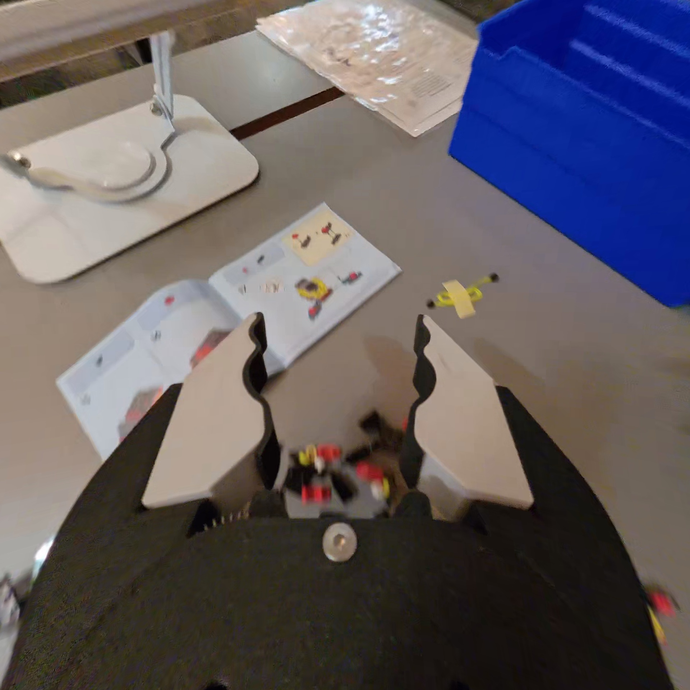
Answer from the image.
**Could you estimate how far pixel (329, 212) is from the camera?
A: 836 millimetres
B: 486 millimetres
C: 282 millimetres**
C: 282 millimetres

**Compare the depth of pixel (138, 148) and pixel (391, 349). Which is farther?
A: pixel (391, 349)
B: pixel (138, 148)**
B: pixel (138, 148)

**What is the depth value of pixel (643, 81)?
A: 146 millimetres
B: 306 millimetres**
B: 306 millimetres

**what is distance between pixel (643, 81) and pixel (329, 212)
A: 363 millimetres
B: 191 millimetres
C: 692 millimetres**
A: 363 millimetres

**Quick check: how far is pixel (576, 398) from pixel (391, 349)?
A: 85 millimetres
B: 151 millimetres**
B: 151 millimetres

